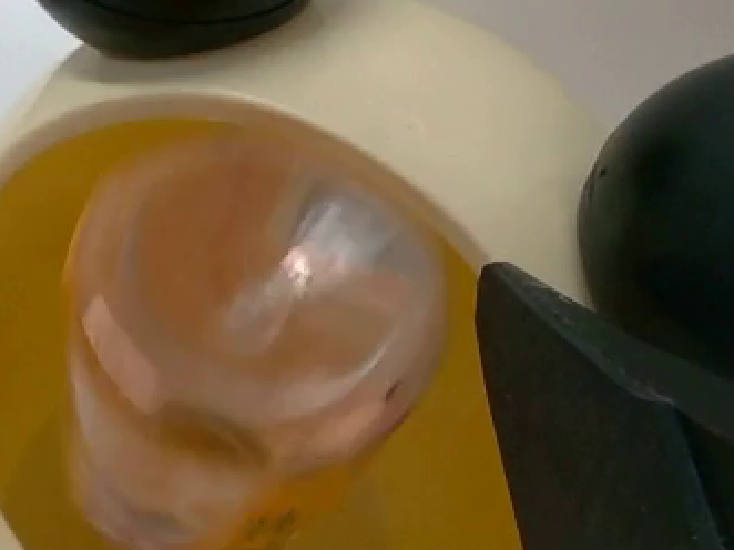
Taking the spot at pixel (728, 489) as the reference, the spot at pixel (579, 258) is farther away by 10.2cm.
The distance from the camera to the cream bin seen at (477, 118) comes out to 18.2cm.
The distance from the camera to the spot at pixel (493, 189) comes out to 17.5cm.
